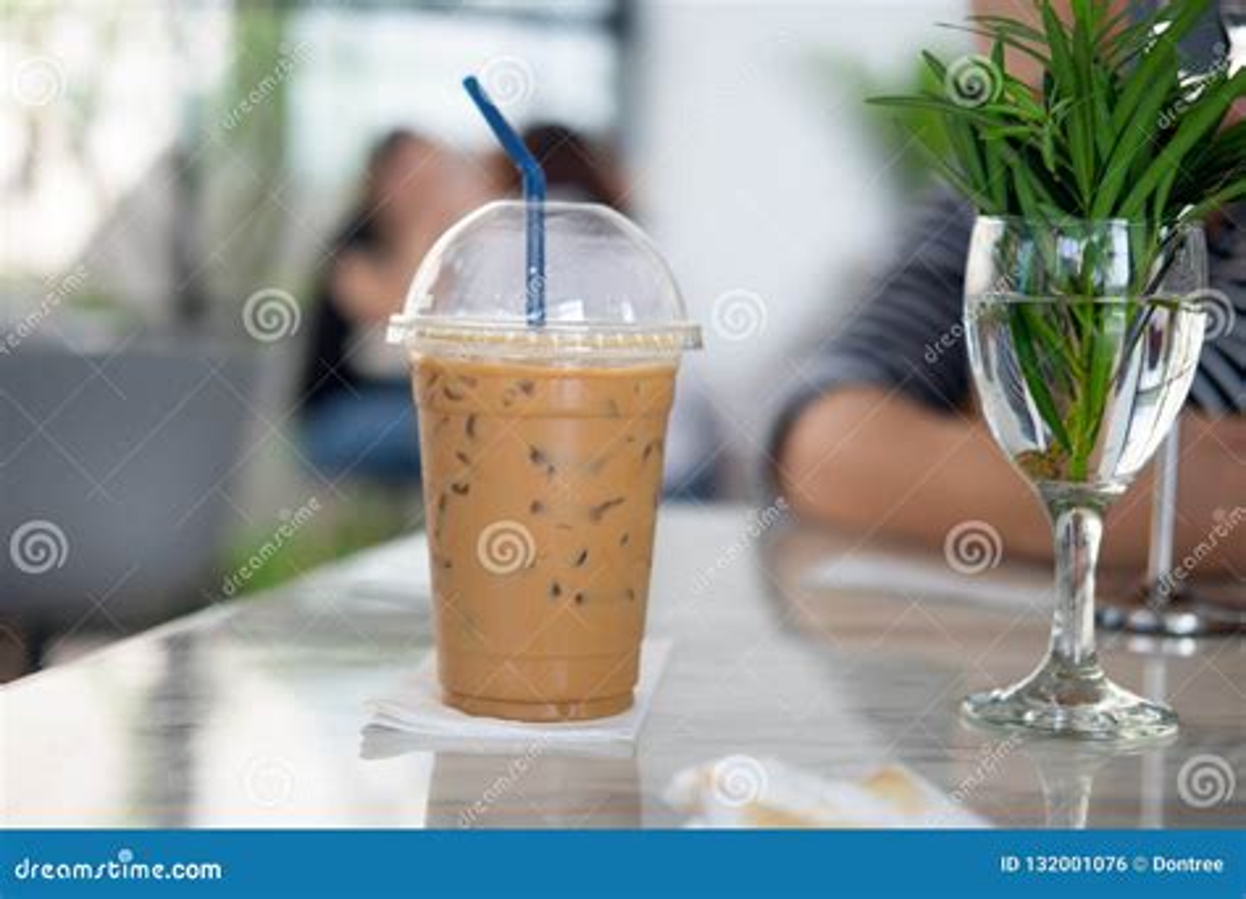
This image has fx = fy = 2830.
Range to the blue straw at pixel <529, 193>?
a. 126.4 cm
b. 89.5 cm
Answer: b.
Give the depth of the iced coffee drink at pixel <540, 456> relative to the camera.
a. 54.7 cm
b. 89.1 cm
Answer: b.
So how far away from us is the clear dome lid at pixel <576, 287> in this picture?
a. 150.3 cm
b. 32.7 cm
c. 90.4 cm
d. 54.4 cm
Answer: c.
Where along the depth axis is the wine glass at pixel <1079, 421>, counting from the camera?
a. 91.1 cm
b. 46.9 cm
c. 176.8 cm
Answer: a.
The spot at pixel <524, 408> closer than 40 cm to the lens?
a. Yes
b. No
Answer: b.
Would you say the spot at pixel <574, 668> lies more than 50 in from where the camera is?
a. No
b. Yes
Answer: a.
